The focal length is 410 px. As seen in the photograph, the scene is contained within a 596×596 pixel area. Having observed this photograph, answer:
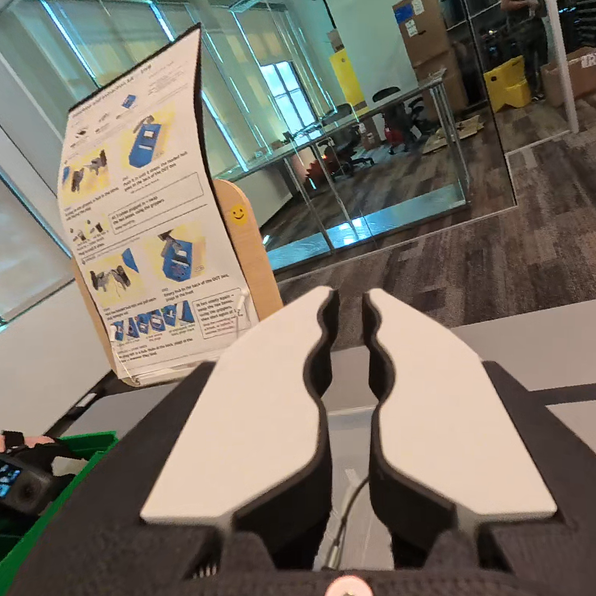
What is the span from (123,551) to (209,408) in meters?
0.029

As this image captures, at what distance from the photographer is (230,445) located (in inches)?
3.03

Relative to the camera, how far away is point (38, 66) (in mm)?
3439

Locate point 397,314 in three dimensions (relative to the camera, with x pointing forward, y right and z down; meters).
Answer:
(0.109, 0.028, 0.005)

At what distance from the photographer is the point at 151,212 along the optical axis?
0.578 meters

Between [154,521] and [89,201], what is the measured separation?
0.651 metres

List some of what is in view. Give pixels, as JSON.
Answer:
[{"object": "cable", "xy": [351, 503]}, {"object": "clear bin", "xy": [346, 425]}]

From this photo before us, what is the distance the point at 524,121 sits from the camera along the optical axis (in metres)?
4.204

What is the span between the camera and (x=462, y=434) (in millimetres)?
73

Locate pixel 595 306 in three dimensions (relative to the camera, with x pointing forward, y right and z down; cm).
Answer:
(49.0, 39.3, 1.3)

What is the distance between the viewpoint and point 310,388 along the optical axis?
8.9cm

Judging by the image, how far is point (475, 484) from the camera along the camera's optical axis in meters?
0.064

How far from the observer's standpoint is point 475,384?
0.084 metres
